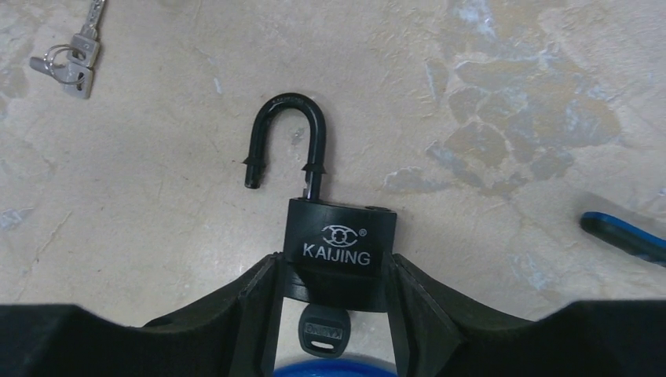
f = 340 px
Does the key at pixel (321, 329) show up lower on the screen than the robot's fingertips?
yes
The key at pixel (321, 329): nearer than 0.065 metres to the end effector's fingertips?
yes
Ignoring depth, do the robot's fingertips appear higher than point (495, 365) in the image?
yes
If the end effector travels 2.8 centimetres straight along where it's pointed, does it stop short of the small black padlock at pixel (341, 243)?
no
